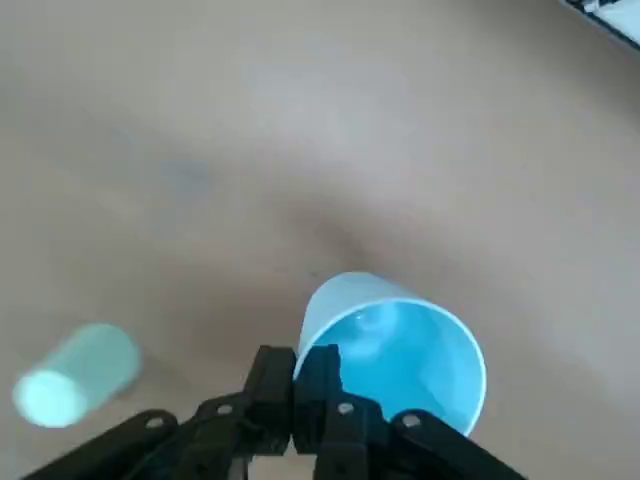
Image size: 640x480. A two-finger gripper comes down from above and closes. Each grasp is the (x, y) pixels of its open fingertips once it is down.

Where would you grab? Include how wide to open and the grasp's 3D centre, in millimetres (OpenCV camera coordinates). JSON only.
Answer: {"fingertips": [[49, 345], [95, 417]], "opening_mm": 80, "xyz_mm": [-231, 128, 354]}

